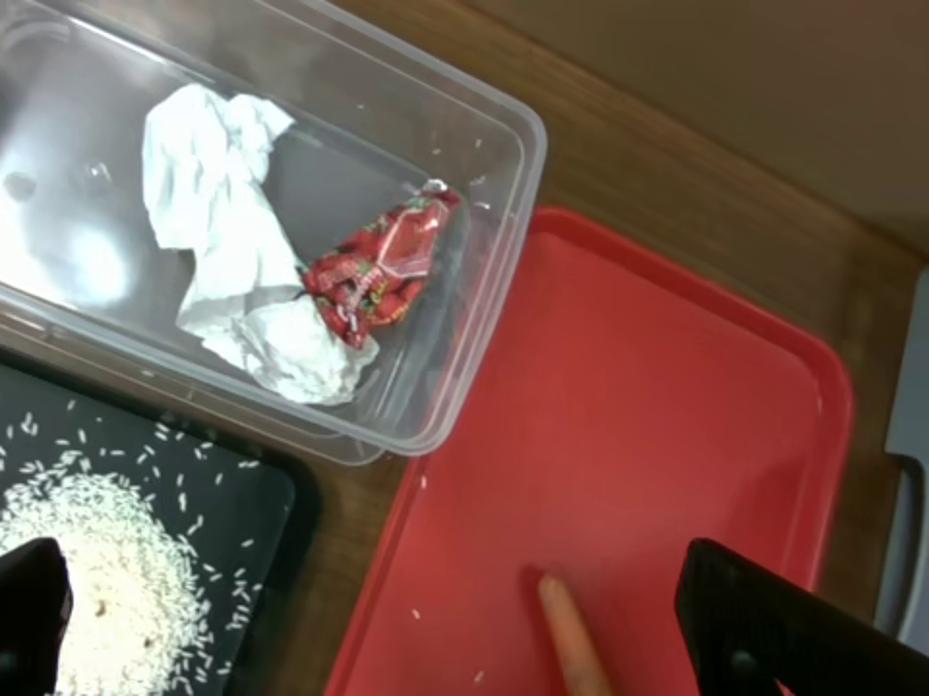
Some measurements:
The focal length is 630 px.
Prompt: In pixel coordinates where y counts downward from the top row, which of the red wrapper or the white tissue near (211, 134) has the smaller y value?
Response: the white tissue

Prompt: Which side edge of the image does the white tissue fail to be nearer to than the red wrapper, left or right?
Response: right

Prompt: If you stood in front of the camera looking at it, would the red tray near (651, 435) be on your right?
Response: no

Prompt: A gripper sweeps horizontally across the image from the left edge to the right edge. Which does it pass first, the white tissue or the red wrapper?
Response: the white tissue

